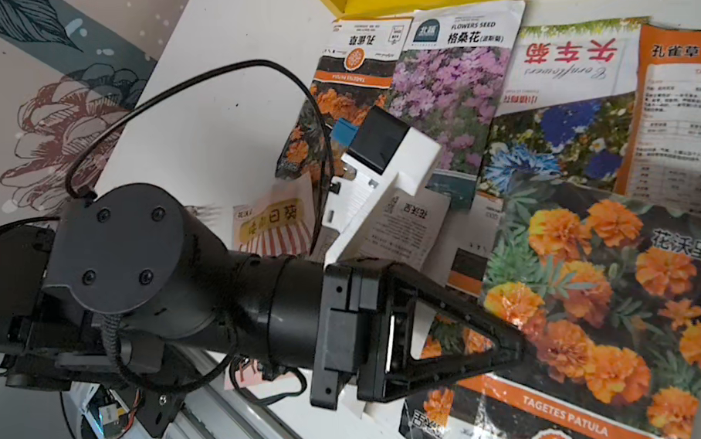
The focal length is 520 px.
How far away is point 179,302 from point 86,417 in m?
0.409

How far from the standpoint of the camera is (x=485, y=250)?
1.260 ft

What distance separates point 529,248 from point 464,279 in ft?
0.343

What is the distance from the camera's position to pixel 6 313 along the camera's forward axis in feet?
0.913

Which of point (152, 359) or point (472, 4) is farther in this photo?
point (472, 4)

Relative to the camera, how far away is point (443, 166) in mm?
420

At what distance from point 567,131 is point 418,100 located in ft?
0.428

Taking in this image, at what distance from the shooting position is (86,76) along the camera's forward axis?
749 mm

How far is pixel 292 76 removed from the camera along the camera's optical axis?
0.555 meters

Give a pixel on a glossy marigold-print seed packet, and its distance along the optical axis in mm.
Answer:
(606, 302), 271 mm

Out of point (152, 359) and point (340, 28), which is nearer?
point (152, 359)

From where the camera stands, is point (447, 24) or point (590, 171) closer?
point (590, 171)

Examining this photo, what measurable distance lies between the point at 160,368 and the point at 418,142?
0.198 metres

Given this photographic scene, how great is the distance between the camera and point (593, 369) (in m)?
0.271

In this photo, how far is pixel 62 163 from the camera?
76.4cm

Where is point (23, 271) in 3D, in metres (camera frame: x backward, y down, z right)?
(-0.289, 0.026, -0.180)

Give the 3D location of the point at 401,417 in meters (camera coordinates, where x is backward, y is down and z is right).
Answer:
(-0.384, 0.131, 0.037)

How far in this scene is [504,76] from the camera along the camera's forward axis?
0.414 m
